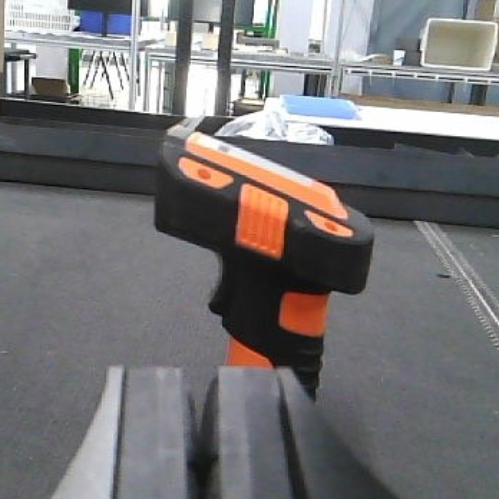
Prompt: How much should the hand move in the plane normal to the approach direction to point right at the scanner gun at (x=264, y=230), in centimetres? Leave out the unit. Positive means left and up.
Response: [-2.8, -3.6]

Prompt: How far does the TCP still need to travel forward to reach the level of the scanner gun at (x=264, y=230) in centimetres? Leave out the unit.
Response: 17.7

